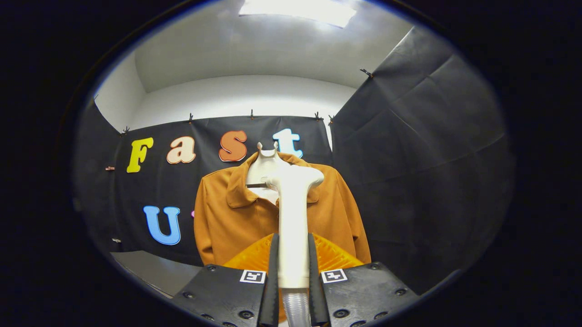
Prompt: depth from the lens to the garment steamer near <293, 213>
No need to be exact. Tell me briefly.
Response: Roughly 14 centimetres.

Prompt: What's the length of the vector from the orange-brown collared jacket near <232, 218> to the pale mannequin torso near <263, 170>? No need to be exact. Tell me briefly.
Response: approx 17 centimetres

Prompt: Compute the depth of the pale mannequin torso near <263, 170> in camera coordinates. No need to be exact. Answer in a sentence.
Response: It's 40 centimetres away.

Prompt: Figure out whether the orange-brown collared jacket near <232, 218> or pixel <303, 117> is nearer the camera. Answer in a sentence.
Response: The orange-brown collared jacket near <232, 218> is closer.

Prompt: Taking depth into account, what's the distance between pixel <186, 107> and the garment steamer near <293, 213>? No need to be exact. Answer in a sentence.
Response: That's roughly 154 centimetres.

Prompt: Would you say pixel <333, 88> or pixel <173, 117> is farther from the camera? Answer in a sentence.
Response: The farther one is pixel <333, 88>.

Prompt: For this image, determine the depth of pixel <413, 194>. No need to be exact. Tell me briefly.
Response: Close to 49 centimetres.

